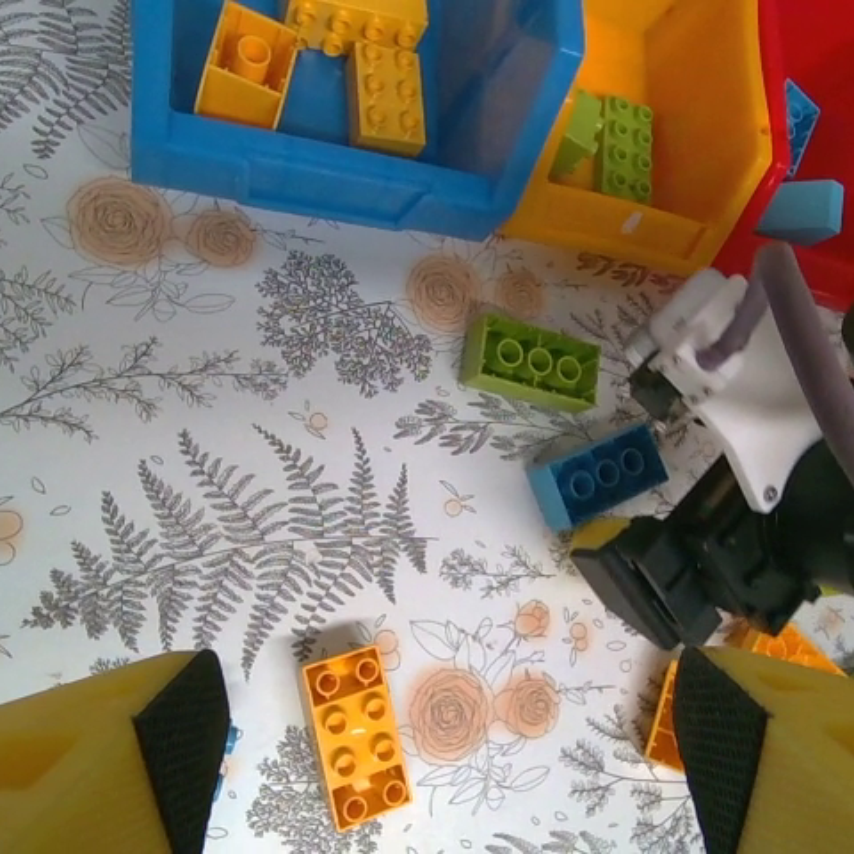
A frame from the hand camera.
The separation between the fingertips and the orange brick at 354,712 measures 19.4 cm.
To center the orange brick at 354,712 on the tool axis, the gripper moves 3.4 cm to the left and 14.5 cm down.
